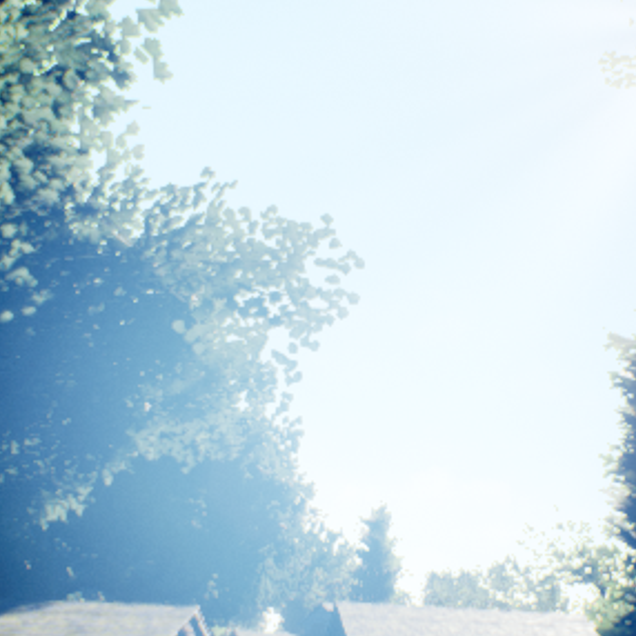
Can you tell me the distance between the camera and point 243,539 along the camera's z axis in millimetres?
43184

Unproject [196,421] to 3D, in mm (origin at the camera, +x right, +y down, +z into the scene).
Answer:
(-3427, 3123, 20716)

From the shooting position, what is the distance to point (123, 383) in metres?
21.8

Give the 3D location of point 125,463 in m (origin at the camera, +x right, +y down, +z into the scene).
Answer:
(-5.72, 4.53, 21.63)

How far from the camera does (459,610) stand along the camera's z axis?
1306 inches

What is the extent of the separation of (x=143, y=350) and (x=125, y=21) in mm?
9453

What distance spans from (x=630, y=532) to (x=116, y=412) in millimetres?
22167

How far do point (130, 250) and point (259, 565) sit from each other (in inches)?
1169

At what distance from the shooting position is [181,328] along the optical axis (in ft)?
60.4

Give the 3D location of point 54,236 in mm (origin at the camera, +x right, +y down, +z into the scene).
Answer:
(-7086, -2064, 20231)

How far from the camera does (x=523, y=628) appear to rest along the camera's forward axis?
3099 cm

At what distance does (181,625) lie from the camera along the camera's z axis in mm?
24486

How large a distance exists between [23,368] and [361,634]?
18058 mm

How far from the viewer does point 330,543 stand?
49.4 meters

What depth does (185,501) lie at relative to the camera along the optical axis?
34994 millimetres

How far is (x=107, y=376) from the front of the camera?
19.3 m

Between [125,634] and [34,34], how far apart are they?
18.2 metres
